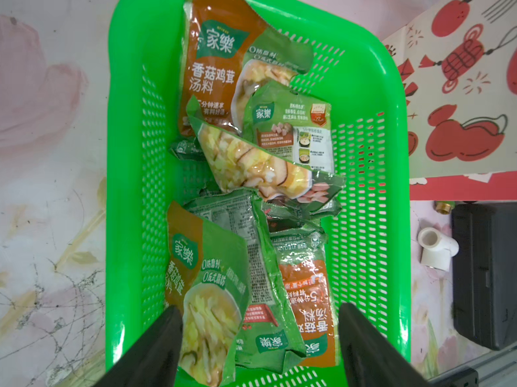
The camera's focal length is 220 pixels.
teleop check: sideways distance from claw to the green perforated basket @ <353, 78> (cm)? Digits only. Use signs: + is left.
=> -10.3
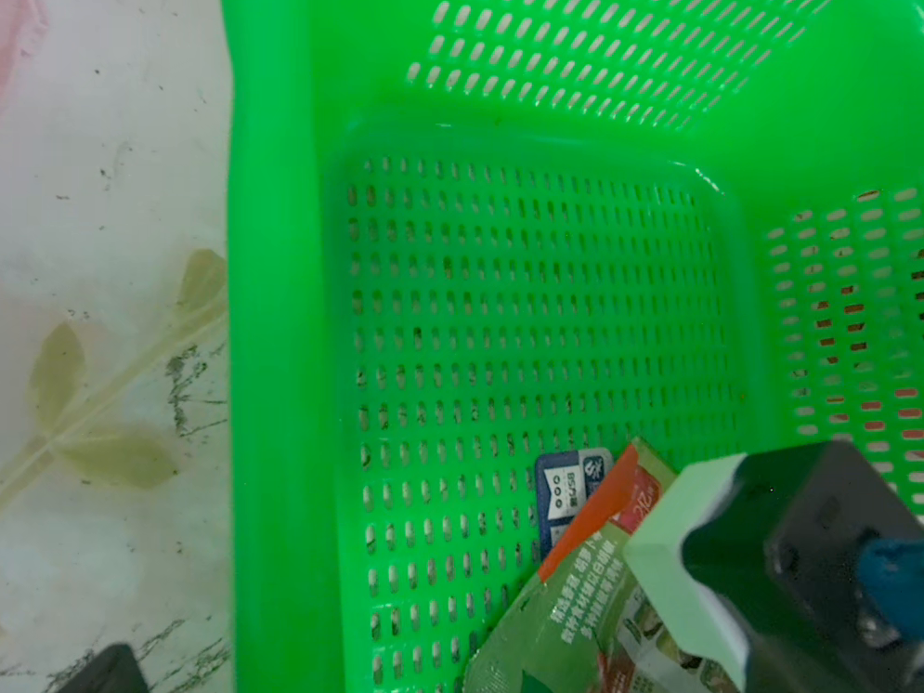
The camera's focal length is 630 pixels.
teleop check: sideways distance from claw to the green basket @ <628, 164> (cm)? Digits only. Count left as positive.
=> -7.7
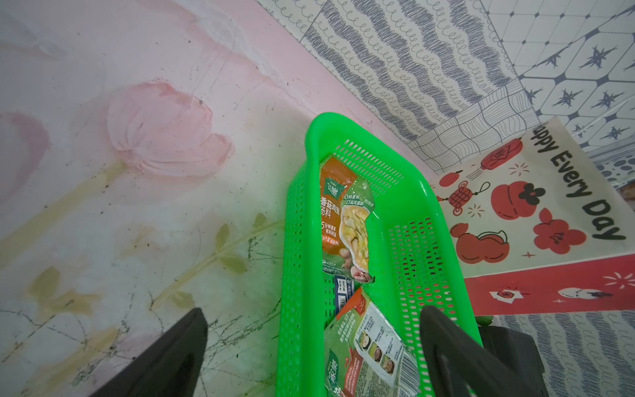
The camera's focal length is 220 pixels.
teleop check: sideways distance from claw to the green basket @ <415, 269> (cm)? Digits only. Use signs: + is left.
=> -15.4
